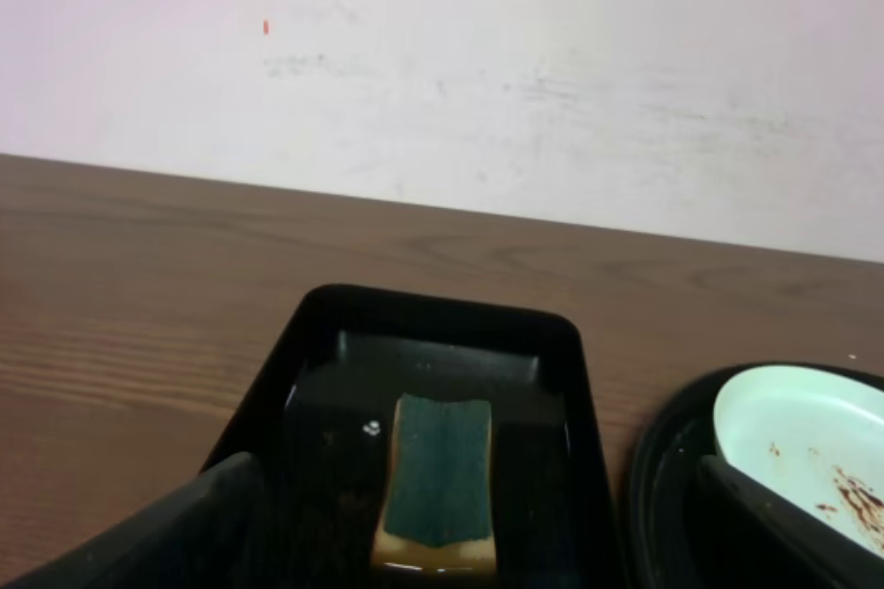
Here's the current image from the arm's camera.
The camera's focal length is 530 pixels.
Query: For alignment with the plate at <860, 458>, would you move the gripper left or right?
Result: right
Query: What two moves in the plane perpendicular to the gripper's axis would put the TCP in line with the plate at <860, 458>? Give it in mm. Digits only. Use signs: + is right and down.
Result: (246, 171)
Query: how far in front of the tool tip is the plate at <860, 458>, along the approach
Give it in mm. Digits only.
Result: 187
